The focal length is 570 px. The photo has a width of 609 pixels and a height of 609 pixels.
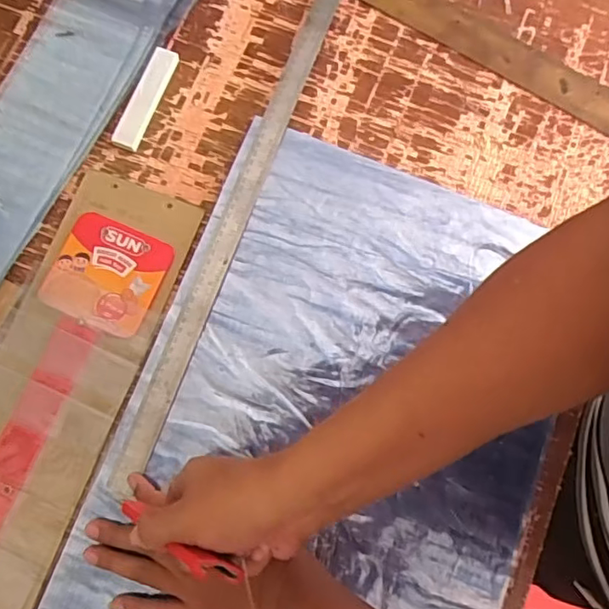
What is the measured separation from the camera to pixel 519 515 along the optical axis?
0.511 metres

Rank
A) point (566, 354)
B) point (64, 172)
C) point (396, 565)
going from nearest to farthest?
1. point (566, 354)
2. point (396, 565)
3. point (64, 172)

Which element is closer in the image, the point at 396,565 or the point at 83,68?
the point at 396,565

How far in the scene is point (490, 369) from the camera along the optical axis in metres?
0.321

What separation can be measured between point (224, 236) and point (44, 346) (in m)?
0.193

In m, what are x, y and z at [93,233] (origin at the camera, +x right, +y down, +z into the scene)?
(-0.201, -0.068, 0.541)

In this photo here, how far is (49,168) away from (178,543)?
1.247ft

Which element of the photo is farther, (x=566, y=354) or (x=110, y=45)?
(x=110, y=45)

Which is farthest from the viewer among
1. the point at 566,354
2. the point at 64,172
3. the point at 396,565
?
the point at 64,172

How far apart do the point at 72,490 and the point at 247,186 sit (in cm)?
31.9

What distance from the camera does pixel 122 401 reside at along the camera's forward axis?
0.515 meters

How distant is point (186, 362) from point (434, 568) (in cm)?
28.5

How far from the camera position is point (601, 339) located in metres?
0.313

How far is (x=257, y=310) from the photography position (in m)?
0.527

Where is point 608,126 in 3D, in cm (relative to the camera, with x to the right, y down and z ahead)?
(31.8, -18.6, 59.2)

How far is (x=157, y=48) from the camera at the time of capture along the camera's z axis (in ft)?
1.917

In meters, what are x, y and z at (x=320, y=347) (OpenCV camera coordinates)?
(0.015, 0.040, 0.526)

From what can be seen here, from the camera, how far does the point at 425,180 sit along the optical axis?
1.858ft

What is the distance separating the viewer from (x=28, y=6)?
0.608m

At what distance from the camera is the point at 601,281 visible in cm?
31.0

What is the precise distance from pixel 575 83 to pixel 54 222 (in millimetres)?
554

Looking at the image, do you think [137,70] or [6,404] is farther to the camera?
[137,70]

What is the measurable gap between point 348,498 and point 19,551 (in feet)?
1.063
